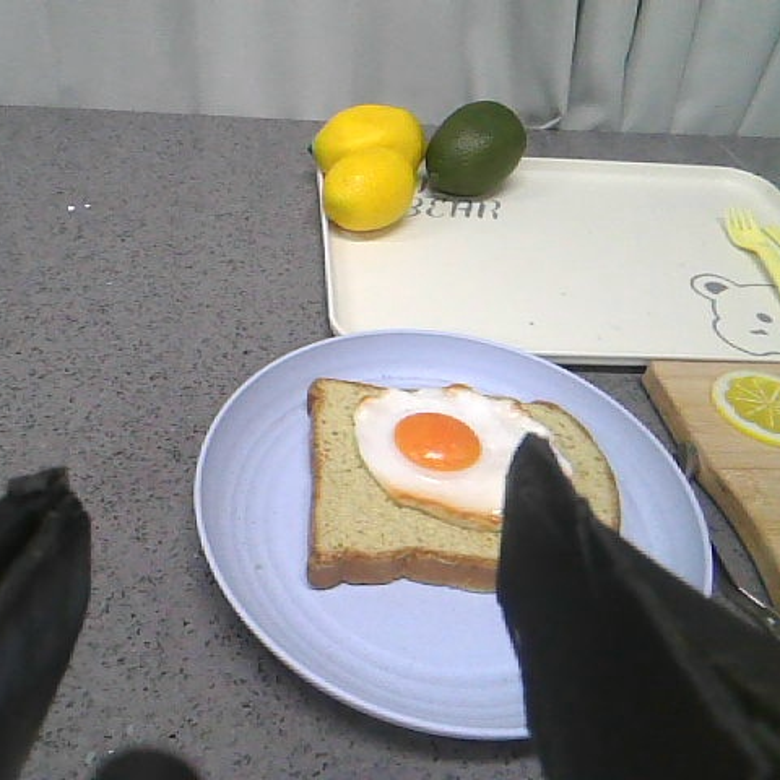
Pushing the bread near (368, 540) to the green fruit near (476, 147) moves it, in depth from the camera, farther
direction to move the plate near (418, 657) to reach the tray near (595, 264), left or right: right
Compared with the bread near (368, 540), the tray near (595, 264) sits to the right in the photo.
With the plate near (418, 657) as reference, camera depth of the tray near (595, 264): farther.
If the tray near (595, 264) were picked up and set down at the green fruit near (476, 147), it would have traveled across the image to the left.
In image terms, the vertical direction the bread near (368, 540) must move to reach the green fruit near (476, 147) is up.
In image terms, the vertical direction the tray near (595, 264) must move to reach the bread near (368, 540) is down.
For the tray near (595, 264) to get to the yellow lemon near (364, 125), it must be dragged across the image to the left.
